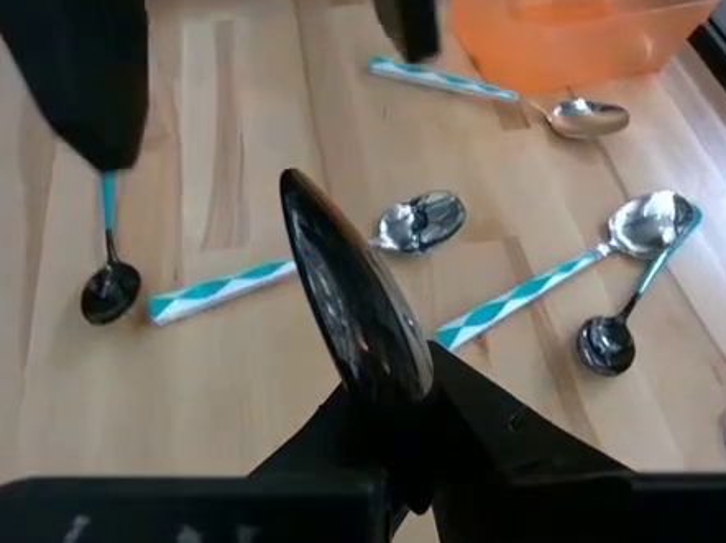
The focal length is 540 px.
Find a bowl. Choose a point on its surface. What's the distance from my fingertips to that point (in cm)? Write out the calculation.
Where the fingertips would meet: pixel (417, 367), depth ≈ 10.9 cm
Bowl: pixel (565, 35), depth ≈ 39.2 cm
Ahead = object depth − fingertip depth = 39.2 − 10.9 = 28.3 cm
Right of the fingertips ≈ 13.8 cm
Down from the fingertips ≈ -19.7 cm
Total distance = √(ahead² + right² + down²) = √(28.3² + 13.8² + (-19.7)²) = 37.1 cm
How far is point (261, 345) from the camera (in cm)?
31.1
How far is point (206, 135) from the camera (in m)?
0.39
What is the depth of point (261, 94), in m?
0.42
